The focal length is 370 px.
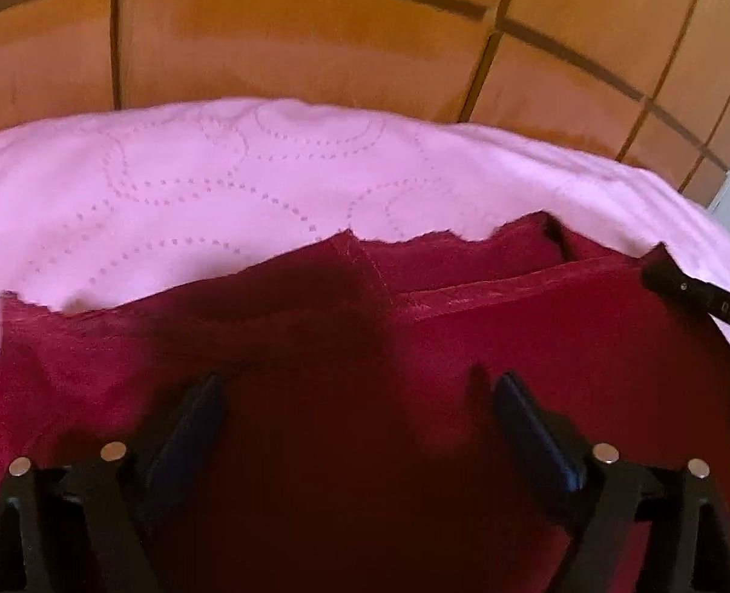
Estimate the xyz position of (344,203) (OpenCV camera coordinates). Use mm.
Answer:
(-12, -55, 215)

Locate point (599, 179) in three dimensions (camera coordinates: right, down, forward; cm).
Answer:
(27.4, -13.1, 35.4)

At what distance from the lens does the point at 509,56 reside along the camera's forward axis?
13.64 inches

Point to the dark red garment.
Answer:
(539,333)

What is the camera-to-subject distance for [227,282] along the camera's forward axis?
0.145 metres

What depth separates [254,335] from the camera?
0.438 ft

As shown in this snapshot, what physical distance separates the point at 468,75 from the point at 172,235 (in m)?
0.364

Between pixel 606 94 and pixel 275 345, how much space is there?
580 millimetres

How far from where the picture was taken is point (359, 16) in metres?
0.281

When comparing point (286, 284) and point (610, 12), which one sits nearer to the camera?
point (286, 284)

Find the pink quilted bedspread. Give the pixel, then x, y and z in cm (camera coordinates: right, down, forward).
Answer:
(176,188), at (-11.1, -6.3, 19.3)

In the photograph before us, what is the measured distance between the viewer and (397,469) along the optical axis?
110 mm

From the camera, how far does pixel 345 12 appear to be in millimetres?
275

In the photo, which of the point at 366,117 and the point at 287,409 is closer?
the point at 287,409

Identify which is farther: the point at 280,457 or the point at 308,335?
the point at 308,335

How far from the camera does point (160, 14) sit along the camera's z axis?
8.71 inches

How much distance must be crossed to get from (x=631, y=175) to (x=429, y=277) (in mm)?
524

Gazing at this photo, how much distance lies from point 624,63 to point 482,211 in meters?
0.435

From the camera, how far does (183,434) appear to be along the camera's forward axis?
82mm
